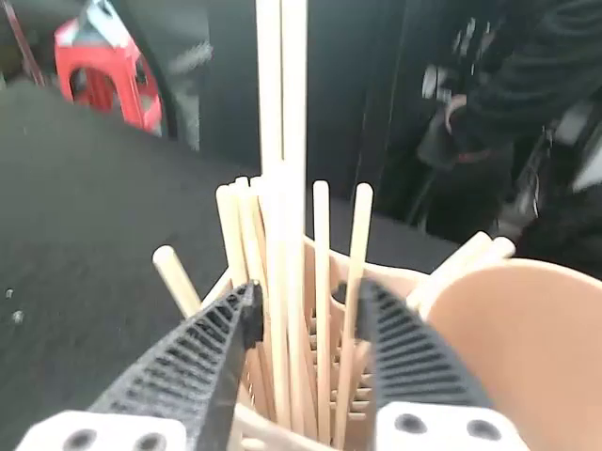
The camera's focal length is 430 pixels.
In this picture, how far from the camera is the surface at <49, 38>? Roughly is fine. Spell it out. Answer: one hundred thirty-five centimetres
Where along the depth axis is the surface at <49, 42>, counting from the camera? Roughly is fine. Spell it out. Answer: one hundred thirty-six centimetres
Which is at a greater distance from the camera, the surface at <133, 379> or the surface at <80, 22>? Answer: the surface at <80, 22>
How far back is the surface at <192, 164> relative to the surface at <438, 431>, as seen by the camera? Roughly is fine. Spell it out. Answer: thirty-six centimetres
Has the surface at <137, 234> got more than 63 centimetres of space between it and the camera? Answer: nope
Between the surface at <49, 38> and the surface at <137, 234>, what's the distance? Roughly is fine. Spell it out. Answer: one hundred thirty-one centimetres
